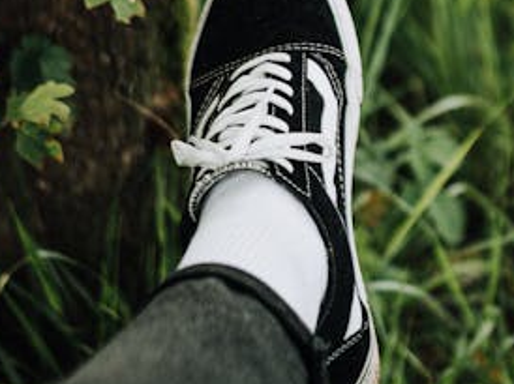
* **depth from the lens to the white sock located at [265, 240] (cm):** 80.6
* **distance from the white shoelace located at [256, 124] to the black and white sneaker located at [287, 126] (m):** 0.027
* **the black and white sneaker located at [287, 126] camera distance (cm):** 90.8
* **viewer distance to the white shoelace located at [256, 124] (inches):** 34.9
